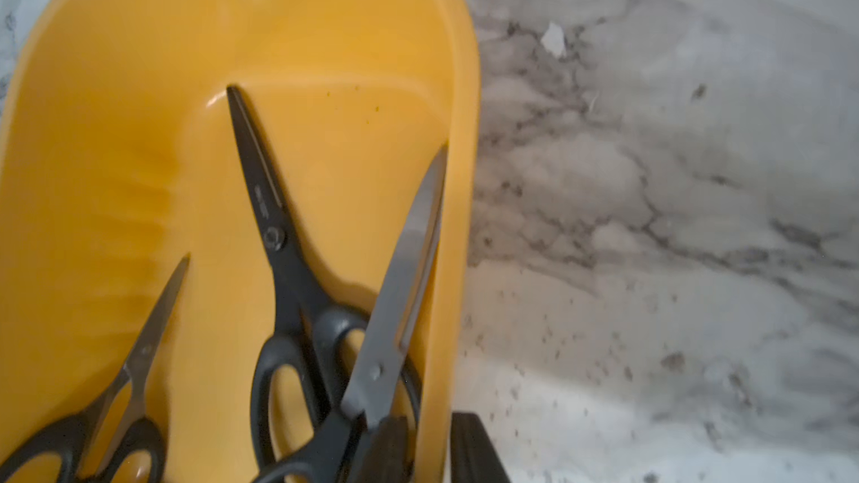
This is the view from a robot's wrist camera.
The smaller dark-handled scissors located at (67,437) lies to the gripper's left.
The approach depth from the fingertips to the smaller dark-handled scissors located at (67,437) is about 1.0 inches.
